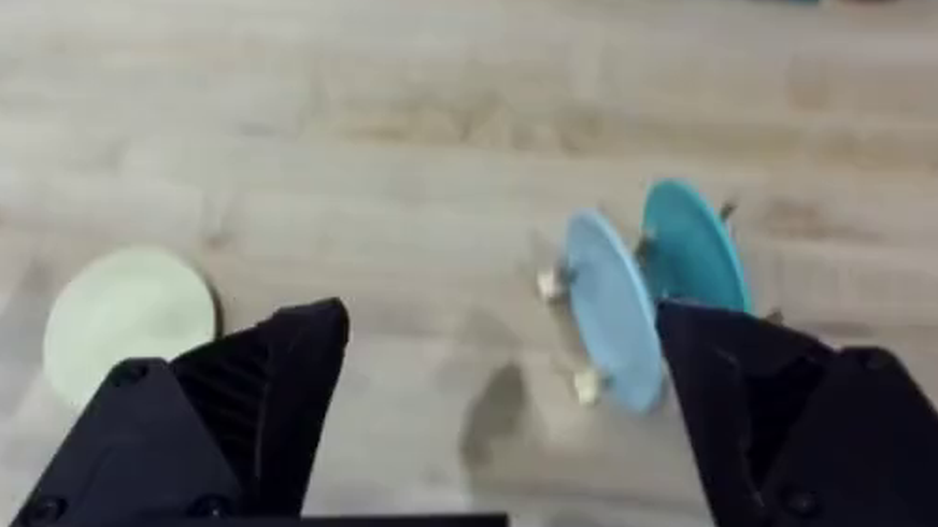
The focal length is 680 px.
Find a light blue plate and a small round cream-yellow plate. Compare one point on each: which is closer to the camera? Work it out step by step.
Light blue plate: at (608, 290), depth ≈ 36.9 cm
Small round cream-yellow plate: at (135, 305), depth ≈ 45.4 cm
Compare the depths: 36.9 < 45.4
Answer: light blue plate
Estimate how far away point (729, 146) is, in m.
0.457
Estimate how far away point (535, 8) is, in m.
0.495
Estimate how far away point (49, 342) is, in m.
0.455
